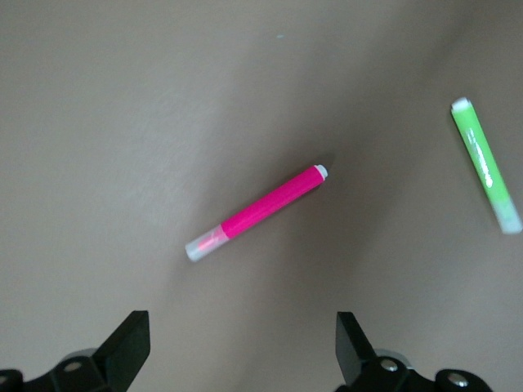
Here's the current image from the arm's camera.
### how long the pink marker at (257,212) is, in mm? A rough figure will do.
129 mm.

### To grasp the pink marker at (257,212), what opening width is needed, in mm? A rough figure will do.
15 mm.

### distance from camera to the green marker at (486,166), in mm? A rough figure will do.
259 mm.

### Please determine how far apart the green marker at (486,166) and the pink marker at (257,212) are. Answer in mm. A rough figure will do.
192 mm.

